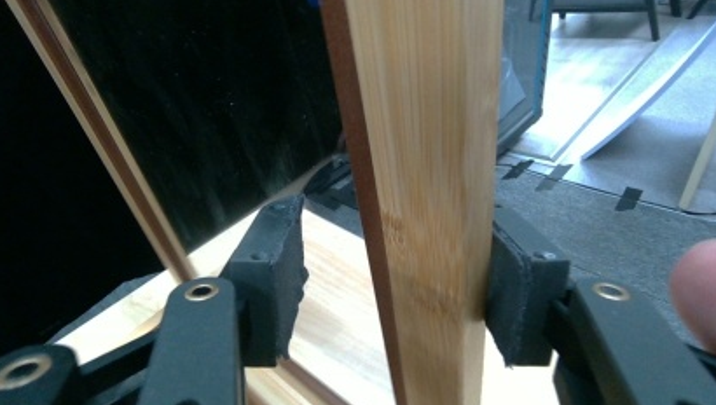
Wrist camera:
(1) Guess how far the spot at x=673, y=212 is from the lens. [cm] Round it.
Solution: It's about 121 cm away.
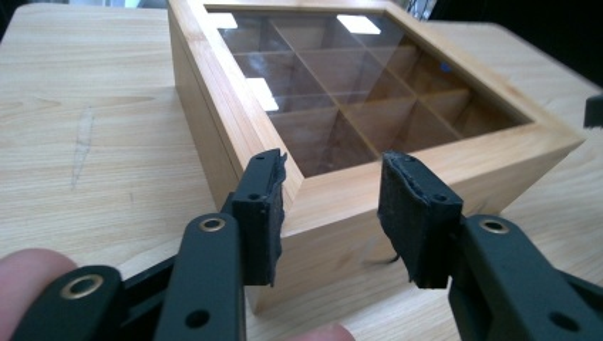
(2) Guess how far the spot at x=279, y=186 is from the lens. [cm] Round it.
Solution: It's about 9 cm away.
